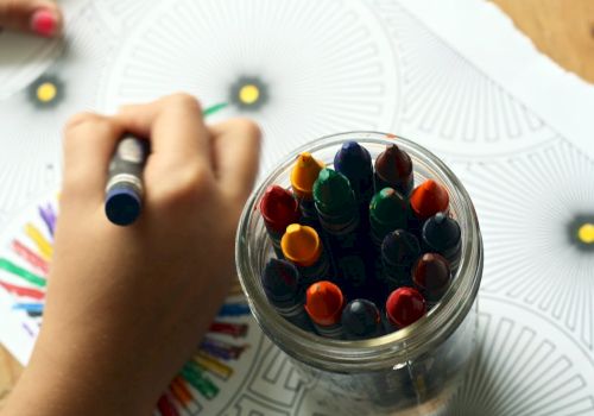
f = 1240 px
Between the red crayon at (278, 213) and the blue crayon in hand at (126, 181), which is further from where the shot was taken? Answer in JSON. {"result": "blue crayon in hand"}
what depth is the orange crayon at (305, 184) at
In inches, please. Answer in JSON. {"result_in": 14.6}
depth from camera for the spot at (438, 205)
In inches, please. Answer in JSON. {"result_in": 14.4}
